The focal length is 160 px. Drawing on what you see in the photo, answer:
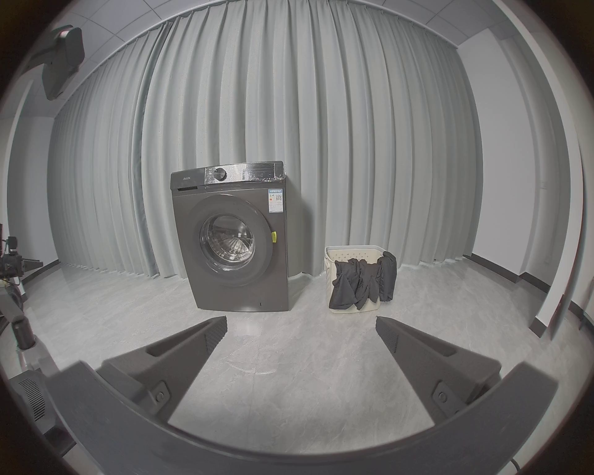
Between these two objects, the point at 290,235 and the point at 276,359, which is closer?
the point at 276,359

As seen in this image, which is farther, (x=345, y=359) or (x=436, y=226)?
(x=436, y=226)

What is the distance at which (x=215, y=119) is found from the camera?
3.282ft

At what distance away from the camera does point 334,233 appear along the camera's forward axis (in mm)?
1289

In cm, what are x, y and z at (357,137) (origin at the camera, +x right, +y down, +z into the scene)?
(46.3, -77.4, 107.7)

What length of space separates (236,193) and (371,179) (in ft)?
3.23

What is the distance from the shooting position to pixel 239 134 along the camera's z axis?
1056mm

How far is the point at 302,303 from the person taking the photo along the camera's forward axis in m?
1.02

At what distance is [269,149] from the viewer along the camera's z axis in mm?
1095

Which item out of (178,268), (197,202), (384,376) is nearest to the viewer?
(384,376)

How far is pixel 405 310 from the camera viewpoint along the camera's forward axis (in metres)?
0.86

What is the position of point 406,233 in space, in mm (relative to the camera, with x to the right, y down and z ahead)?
(998, -35, 1298)

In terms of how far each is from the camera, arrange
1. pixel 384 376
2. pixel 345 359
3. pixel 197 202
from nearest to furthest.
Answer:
pixel 384 376, pixel 345 359, pixel 197 202

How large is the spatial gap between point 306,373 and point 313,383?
0.06 meters

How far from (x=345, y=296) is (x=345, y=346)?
0.25 m

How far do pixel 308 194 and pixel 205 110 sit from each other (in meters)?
1.05

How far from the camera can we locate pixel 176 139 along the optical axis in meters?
1.00

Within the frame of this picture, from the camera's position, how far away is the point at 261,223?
727 mm

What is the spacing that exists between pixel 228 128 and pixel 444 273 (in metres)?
2.30

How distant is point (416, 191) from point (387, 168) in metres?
0.40

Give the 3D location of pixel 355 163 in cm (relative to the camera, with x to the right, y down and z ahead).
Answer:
(45.8, -57.7, 114.7)

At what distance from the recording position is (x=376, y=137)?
43.23 inches

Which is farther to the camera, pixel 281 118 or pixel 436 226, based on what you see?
pixel 436 226
